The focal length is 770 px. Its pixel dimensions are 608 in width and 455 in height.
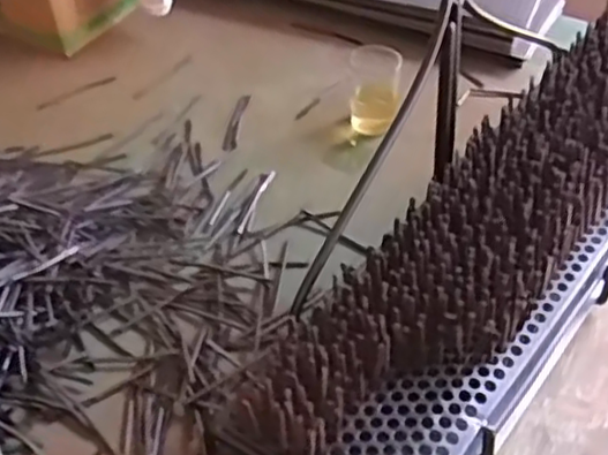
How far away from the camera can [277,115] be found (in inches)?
34.00

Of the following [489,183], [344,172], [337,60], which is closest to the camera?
[489,183]

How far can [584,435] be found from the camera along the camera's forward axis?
0.55m

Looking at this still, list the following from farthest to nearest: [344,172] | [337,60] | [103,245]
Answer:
[337,60] → [344,172] → [103,245]

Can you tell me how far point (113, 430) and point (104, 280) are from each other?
0.451 ft

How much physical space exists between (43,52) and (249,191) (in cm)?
37.0

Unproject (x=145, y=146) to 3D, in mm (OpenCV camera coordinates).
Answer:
(-168, -86, 836)

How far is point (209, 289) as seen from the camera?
67.0 cm

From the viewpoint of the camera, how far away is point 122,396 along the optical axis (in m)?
0.59

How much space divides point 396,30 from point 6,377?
61.4cm

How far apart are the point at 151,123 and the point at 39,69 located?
7.34 inches

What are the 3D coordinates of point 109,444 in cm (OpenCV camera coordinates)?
(-14.3, 15.9, 56.5)

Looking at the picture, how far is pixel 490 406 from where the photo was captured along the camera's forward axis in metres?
0.48

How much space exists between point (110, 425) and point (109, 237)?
200 mm

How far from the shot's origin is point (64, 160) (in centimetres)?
81.0

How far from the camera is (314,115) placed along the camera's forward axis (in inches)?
33.95

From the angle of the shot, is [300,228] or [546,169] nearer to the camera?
[546,169]

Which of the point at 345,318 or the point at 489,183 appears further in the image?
the point at 489,183

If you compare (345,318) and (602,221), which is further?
(602,221)

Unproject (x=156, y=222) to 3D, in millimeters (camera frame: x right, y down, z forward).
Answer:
(-138, -4, 731)

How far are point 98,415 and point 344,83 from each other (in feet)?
1.51

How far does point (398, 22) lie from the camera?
37.81 inches

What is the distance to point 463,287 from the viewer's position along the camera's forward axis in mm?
509
